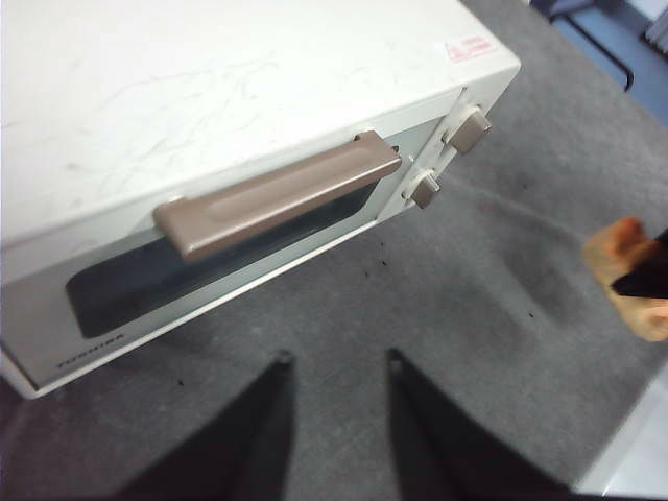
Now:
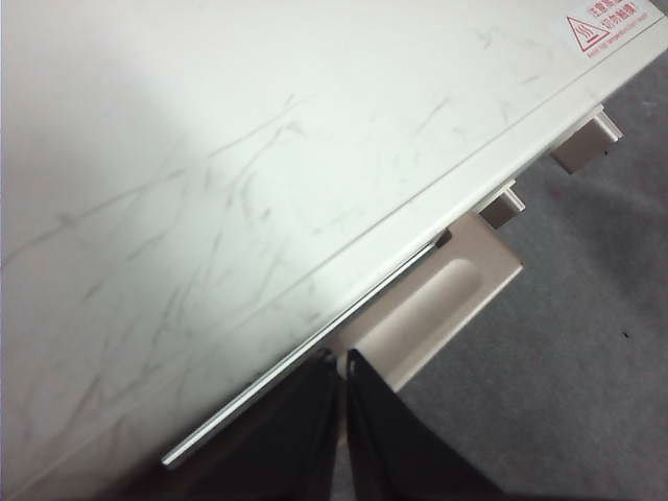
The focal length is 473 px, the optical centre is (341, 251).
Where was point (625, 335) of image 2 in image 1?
[530, 314]
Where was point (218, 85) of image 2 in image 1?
[236, 39]
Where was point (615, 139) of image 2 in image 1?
[485, 128]
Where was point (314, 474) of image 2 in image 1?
on the gripper
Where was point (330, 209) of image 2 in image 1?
[288, 101]
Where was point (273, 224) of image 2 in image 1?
[257, 101]
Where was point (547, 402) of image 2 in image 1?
[460, 352]
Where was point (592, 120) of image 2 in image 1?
[472, 115]
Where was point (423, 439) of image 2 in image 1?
on the gripper
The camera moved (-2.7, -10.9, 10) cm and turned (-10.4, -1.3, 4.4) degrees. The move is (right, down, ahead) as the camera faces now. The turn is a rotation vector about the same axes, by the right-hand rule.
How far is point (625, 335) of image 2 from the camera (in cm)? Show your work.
Match in image 1: (530, 314)
Lens distortion: small
Corrected for the turn = (530, 314) rotated by (10.4, 1.3, -4.4) degrees = (543, 213)
Shift in y = 213 - 335 = -122 px
Pixels from centre = 213 - 251 = -38 px
Depth = (focal length × move down - pixels from centre × move ahead) / shift = (473 × (-10.9) - (-38) × 10) / (-122) = (-5155.7 - (-380)) / (-122) = -4775.7 / (-122) = 39.1 cm
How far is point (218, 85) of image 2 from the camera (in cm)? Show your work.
Match in image 1: (236, 39)
Lens distortion: small
Corrected for the turn = (236, 39) rotated by (10.4, 1.3, -4.4) degrees = (216, -63)
Shift in y = -63 - 85 = -148 px
Pixels from centre = -63 - 251 = -314 px
Depth = (focal length × move down - pixels from centre × move ahead) / shift = (473 × (-10.9) - (-314) × 10) / (-148) = (-5155.7 - (-3140)) / (-148) = -2015.7 / (-148) = 13.6 cm
